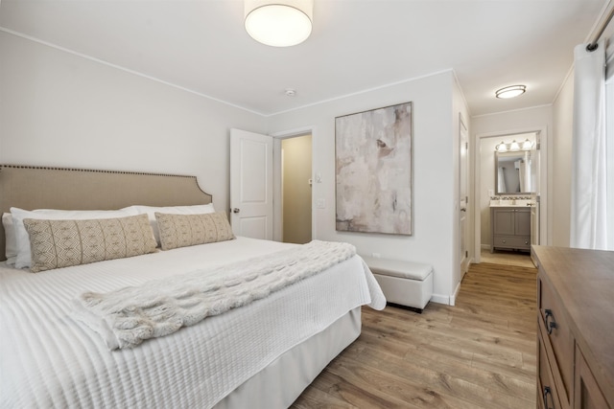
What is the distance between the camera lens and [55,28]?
210 cm

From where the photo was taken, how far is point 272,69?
2789 mm

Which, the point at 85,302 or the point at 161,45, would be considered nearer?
the point at 85,302

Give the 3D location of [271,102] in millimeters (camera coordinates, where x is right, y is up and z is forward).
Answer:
(-496, 1401, 3797)

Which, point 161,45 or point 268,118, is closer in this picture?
point 161,45

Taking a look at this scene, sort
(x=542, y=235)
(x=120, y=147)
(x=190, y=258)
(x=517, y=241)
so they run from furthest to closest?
(x=517, y=241), (x=542, y=235), (x=120, y=147), (x=190, y=258)

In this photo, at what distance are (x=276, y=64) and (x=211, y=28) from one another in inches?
28.7

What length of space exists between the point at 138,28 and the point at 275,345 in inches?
96.5

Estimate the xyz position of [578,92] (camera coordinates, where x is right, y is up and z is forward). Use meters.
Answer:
(1.96, 0.81, 1.98)

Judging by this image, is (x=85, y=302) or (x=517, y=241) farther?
(x=517, y=241)

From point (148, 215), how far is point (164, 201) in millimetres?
571

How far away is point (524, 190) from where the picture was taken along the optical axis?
5527 mm

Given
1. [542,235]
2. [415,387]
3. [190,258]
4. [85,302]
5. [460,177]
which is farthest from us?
[542,235]

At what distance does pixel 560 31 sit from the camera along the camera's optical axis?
83.7 inches

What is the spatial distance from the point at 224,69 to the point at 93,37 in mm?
1054

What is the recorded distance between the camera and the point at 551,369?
34.8 inches

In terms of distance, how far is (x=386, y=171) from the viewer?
3.17 metres

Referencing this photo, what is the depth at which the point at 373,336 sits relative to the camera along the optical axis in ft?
7.22

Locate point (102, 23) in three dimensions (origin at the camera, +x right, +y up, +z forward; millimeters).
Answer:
(-1520, 1345, 2045)

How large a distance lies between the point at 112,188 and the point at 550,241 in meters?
5.42

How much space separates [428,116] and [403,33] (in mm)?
998

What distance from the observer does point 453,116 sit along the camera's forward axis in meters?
2.82

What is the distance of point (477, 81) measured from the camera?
10.1ft
